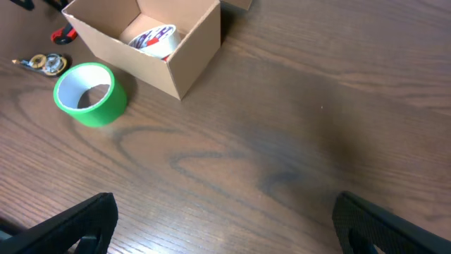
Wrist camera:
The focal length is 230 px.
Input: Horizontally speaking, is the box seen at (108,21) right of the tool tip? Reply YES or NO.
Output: NO
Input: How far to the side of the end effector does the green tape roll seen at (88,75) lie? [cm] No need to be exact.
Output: left by 22
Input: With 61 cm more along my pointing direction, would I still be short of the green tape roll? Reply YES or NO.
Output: NO
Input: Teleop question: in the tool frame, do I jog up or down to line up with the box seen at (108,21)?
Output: up
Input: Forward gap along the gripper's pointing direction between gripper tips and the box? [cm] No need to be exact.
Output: 37
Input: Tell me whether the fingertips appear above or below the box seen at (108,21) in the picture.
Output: below
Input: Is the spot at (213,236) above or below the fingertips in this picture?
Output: below
